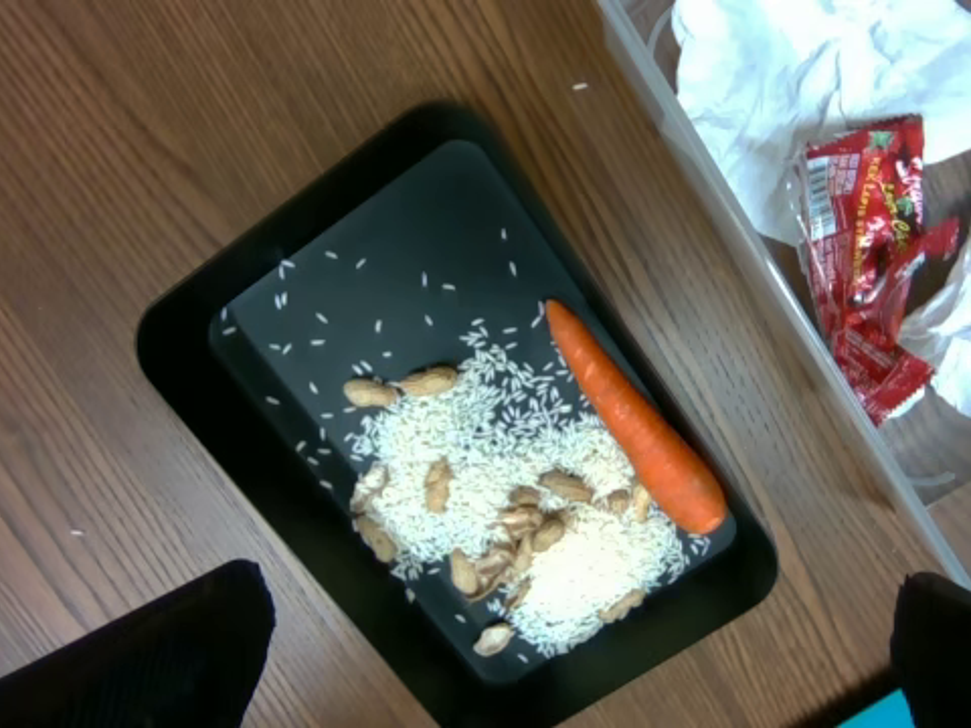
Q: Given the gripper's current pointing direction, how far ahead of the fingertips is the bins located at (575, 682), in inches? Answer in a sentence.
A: The forward distance from the fingertips along the approach axis to the bins located at (575, 682) is 7in.
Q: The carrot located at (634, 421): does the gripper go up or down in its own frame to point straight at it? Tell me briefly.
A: Go down.
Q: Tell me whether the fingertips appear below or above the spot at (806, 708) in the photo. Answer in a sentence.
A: In the photo, the fingertips are above the spot at (806, 708).
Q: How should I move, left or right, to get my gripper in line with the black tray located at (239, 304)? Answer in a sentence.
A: To bring the tool in line with the black tray located at (239, 304), nudge it left.
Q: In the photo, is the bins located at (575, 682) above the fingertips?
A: No.
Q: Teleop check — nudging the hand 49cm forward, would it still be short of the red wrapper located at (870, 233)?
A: no
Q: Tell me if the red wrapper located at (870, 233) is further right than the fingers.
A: yes
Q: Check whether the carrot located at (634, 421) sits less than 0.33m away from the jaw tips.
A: yes
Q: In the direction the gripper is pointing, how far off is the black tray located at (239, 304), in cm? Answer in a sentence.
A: Ignoring sideways offset, the black tray located at (239, 304) is ahead of the fingertips along the gripper's axis by 23cm.
